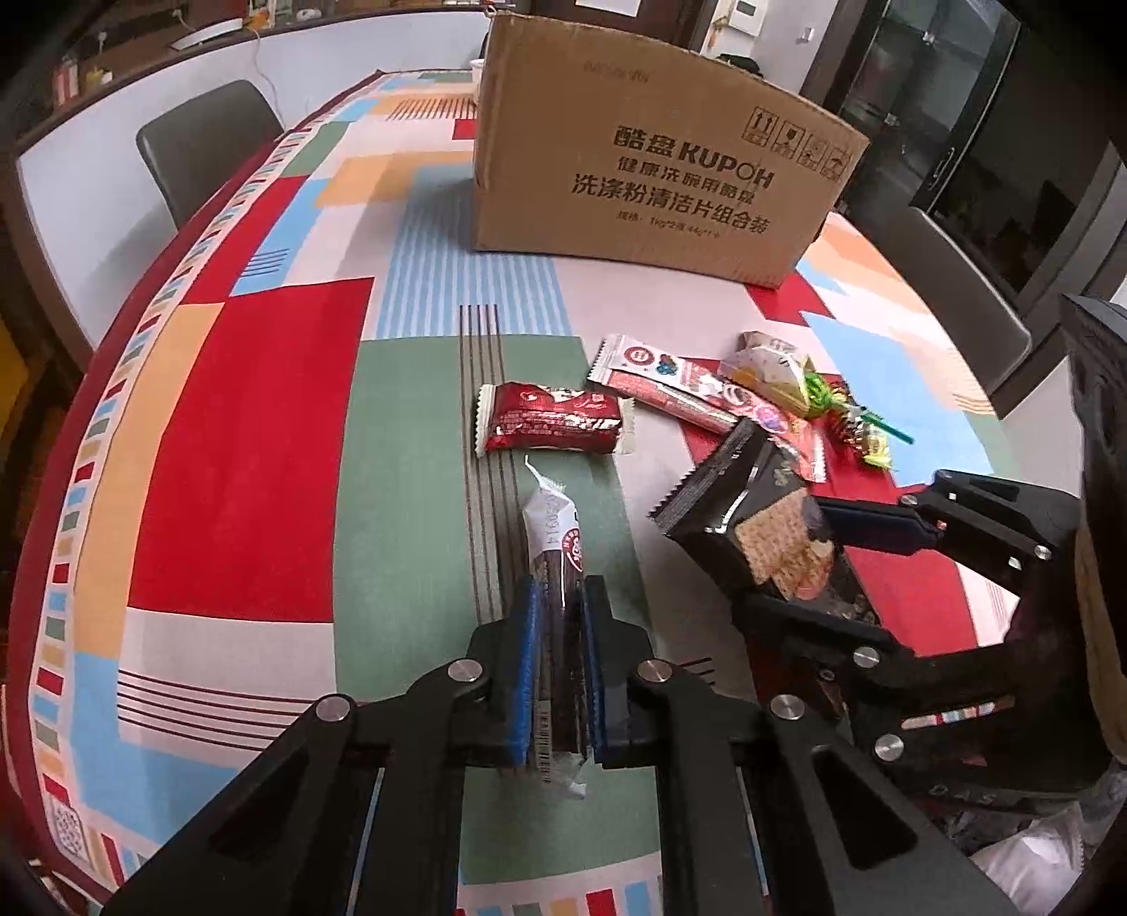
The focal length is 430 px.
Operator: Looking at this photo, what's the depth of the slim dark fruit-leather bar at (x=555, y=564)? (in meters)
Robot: 0.117m.
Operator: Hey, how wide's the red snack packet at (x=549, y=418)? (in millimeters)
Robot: 23mm.
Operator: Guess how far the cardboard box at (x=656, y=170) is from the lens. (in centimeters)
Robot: 19.0cm.
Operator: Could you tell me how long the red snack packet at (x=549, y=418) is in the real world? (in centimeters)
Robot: 5.7cm.
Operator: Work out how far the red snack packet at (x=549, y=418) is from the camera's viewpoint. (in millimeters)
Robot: 160mm.
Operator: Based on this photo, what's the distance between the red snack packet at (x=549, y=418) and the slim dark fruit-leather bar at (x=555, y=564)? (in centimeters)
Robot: 6.3cm.
